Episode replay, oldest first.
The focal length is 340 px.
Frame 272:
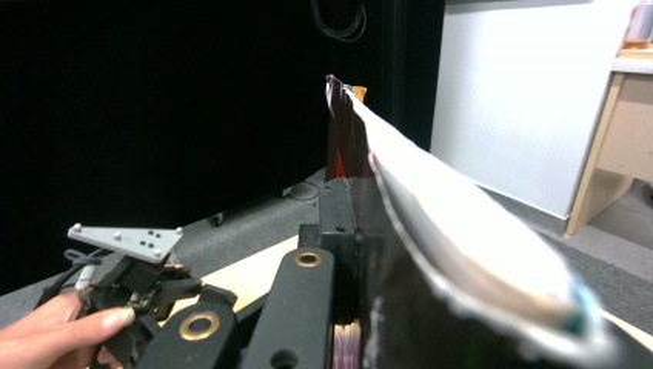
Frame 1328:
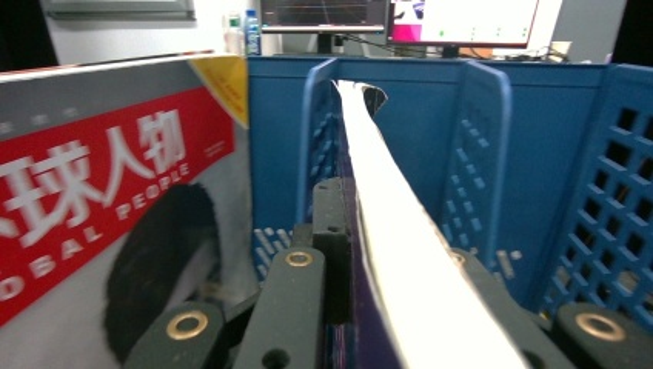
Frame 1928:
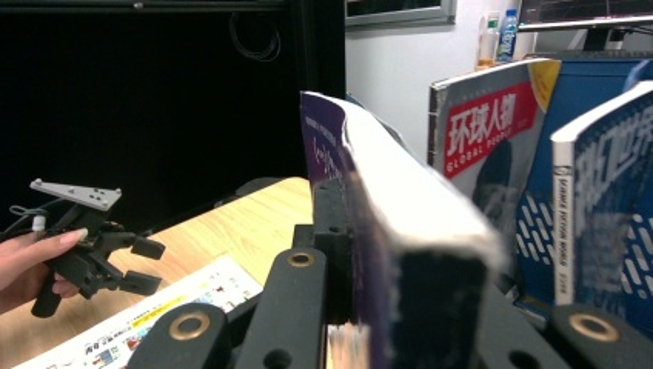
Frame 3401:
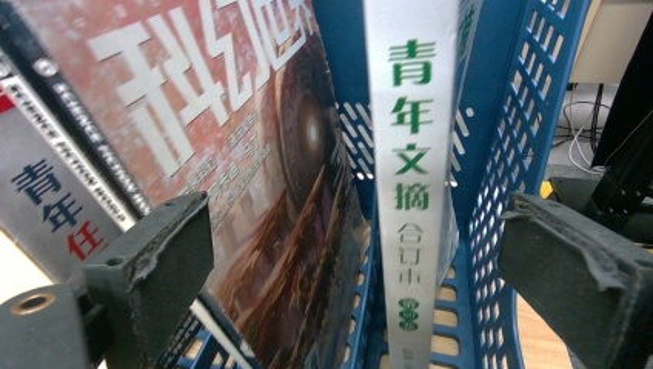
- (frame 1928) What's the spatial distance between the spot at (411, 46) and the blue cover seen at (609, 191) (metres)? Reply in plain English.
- The spot at (411, 46) and the blue cover seen at (609, 191) are 1.5 m apart.
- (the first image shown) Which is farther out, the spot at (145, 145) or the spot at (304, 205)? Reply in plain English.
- Comparing the spot at (145, 145) with the spot at (304, 205), the object at greater depth is the spot at (304, 205).
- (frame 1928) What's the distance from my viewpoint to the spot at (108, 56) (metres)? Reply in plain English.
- Measured from the camera, the spot at (108, 56) is 1.2 m away.
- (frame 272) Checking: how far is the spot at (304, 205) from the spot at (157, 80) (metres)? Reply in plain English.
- The real-world distance between the spot at (304, 205) and the spot at (157, 80) is approximately 0.9 m.
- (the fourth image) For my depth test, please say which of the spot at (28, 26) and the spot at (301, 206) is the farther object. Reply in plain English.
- In terms of distance to the camera, between the spot at (28, 26) and the spot at (301, 206) the larger belongs to the spot at (301, 206).
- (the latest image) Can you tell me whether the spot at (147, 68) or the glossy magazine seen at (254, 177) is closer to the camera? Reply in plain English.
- Of the spot at (147, 68) and the glossy magazine seen at (254, 177), the one in front from the camera's view is the spot at (147, 68).
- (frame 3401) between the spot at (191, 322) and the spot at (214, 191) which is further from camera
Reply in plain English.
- Checking the spot at (191, 322) against the spot at (214, 191), the farther from the camera turns out to be the spot at (191, 322).
